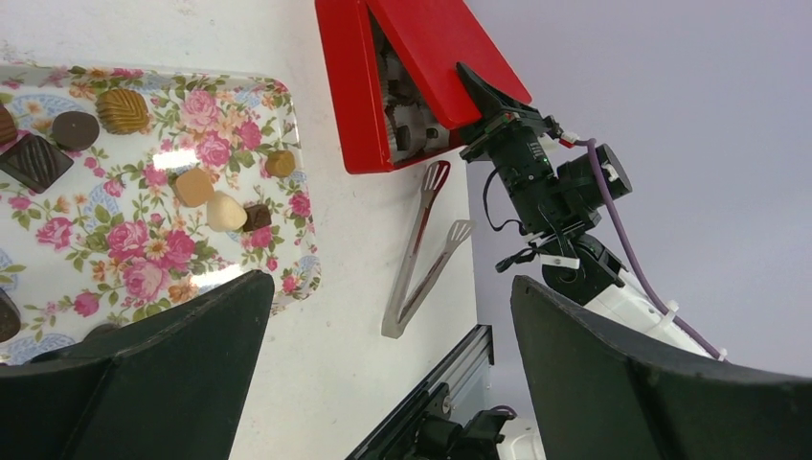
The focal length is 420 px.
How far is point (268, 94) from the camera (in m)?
0.387
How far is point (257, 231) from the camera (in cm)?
38.4
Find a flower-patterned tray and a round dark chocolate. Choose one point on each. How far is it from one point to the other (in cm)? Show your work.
Flower-patterned tray: at (111, 253), depth ≈ 28.2 cm
Round dark chocolate: at (75, 128), depth ≈ 25.2 cm
Offset across the image ≈ 7.8 cm
Depth offset = 28.2 − 25.2 = 3.0 cm
Straight-line distance = √(offset across the image² + depth offset²) = √(7.8² + 3.0²) = 8.4 cm
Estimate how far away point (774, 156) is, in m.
0.587
